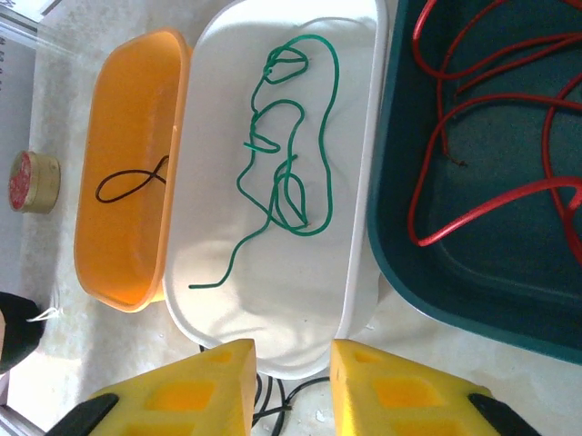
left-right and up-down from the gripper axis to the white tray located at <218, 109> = left: 61 mm, then up: 27 mm
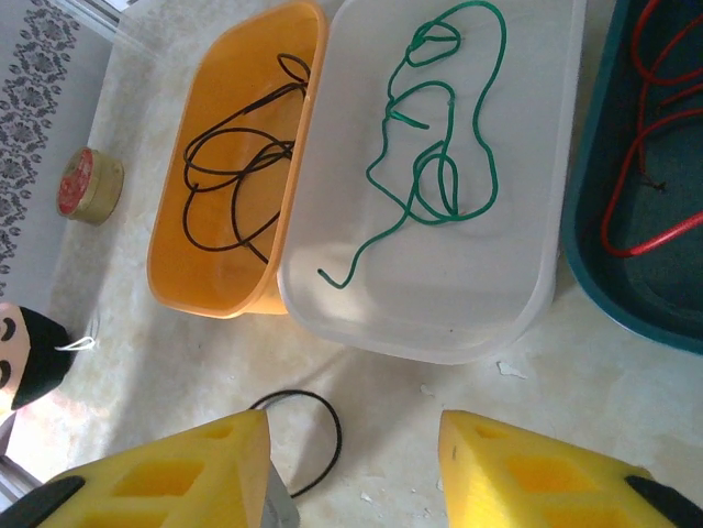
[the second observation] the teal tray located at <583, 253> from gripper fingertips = 134 mm
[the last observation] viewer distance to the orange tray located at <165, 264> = 368 mm
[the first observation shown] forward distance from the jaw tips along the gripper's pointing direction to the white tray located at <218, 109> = 245 mm
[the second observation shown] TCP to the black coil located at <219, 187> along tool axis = 334 mm
